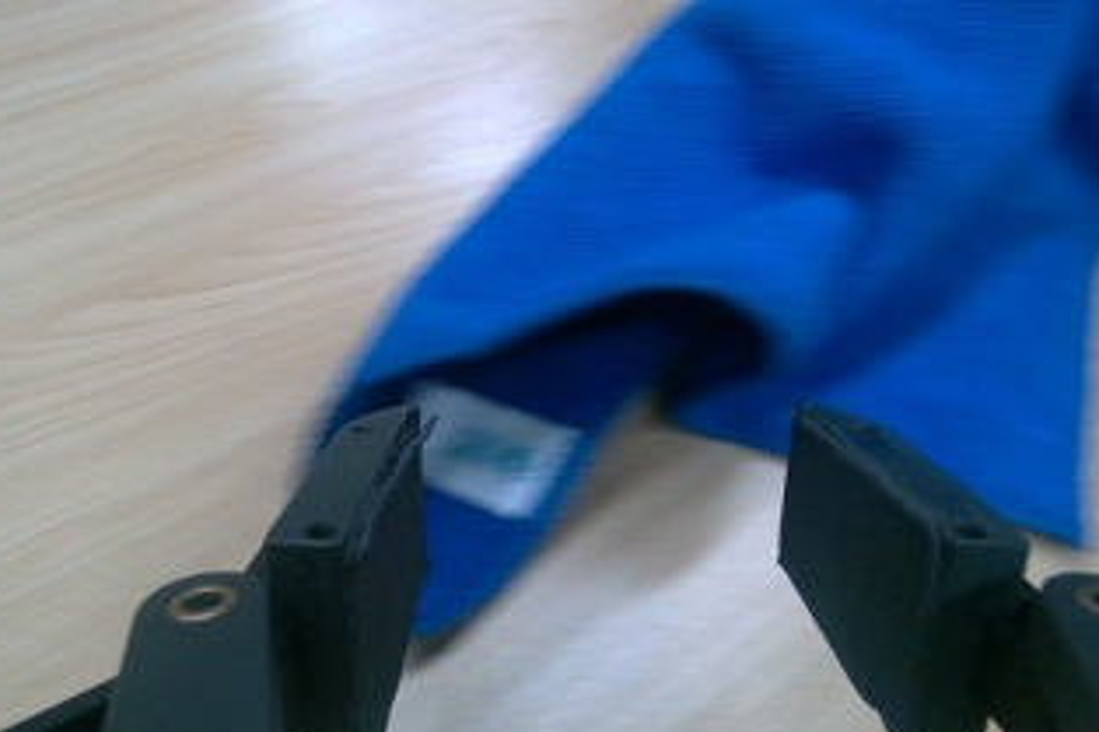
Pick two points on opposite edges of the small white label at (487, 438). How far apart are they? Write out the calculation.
Real size ≈ 2.2 cm
Edge pixels: (466, 500), (500, 404)
Size in the image = √((500 − 466)² + (500 − 404)²) = 102 px
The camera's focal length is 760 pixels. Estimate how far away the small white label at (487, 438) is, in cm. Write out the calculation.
Distance from the camera = focal length × real size ÷ size in the image = 760 × 2.2 ÷ 102 = 16.4 cm
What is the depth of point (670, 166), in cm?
17.9
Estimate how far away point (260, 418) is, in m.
0.18
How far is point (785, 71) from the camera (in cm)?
17.9
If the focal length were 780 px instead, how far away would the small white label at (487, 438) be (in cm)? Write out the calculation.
Distance from the camera = focal length × real size ÷ size in the image = 780 × 2.2 ÷ 102 = 16.8 cm
